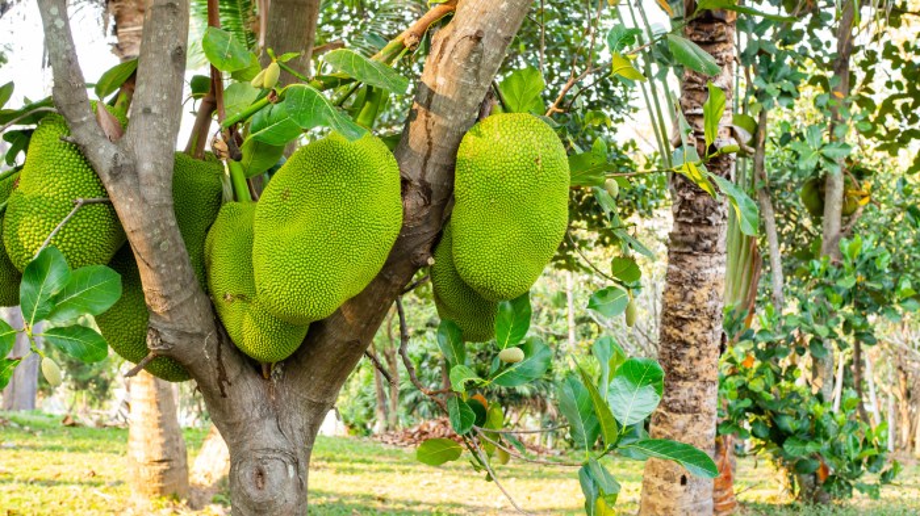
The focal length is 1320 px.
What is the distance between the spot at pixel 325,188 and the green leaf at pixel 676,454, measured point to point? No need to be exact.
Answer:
approximately 74 cm
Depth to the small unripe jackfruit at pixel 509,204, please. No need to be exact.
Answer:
approximately 227 cm
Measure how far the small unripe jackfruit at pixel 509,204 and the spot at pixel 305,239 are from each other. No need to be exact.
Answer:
approximately 36 cm
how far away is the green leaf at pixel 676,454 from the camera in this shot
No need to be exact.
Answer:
approximately 223 cm
